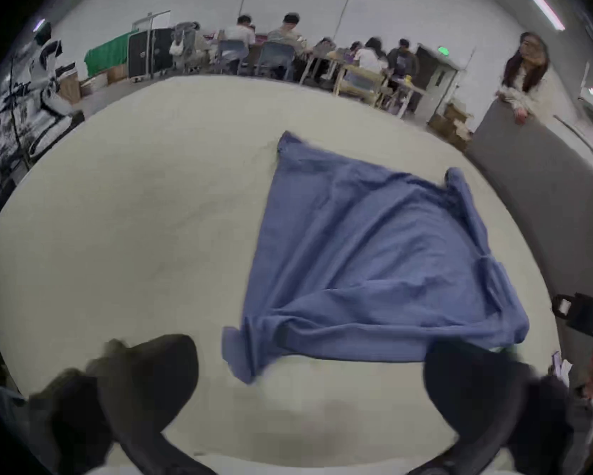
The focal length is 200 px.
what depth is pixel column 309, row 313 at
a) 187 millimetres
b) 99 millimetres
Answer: a) 187 millimetres
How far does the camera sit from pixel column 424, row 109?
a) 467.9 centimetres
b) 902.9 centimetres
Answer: a) 467.9 centimetres
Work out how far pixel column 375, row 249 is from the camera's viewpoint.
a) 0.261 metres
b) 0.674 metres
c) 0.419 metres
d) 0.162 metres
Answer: a) 0.261 metres
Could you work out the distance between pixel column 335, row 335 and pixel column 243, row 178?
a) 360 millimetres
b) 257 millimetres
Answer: b) 257 millimetres
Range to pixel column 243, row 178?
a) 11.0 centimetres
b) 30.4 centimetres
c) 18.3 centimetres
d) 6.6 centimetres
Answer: b) 30.4 centimetres
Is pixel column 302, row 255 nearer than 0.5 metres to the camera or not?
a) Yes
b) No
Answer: a) Yes
